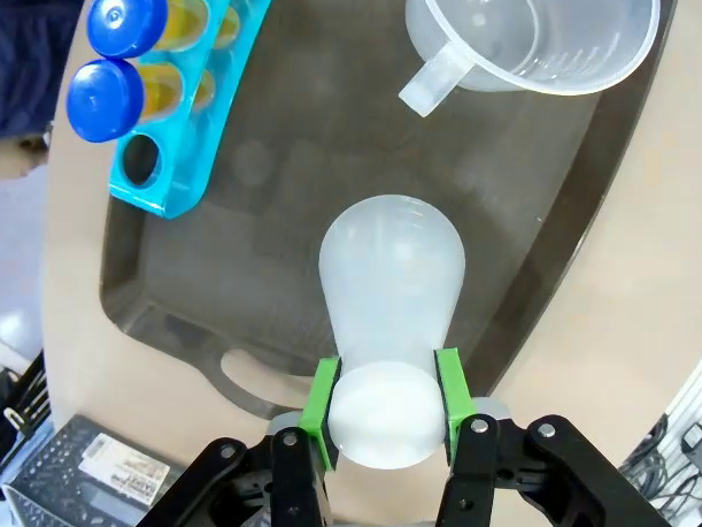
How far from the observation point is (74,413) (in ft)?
1.192

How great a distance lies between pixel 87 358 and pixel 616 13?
1.481 ft

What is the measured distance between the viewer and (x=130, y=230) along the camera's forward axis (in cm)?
26.1

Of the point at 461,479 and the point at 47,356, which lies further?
the point at 47,356

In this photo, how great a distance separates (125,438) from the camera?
0.365 metres

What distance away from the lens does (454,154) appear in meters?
0.240

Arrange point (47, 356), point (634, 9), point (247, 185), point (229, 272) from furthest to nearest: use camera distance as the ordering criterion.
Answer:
point (47, 356) > point (229, 272) > point (247, 185) > point (634, 9)

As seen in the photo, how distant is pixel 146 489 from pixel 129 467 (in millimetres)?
30

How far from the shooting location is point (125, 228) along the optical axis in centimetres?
25.7

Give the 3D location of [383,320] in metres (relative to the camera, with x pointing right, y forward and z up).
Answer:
(0.012, 0.152, -0.021)

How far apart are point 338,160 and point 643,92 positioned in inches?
7.63

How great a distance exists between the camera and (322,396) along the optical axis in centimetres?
12.3

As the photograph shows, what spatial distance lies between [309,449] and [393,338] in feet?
0.181

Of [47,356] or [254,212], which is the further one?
[47,356]

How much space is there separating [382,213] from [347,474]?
264 mm

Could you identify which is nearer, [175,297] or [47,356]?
[175,297]

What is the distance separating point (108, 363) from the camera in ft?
1.076

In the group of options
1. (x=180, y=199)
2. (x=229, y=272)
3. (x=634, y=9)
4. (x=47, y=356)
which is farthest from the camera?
(x=47, y=356)

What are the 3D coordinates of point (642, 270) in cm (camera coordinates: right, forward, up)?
(22.0, 26.2, -0.5)

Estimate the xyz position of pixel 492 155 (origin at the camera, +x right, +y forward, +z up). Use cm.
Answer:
(8.6, 23.8, 6.5)

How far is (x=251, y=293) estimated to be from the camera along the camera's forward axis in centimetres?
28.5

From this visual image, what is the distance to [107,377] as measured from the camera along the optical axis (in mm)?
335

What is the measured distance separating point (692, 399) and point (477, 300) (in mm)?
513
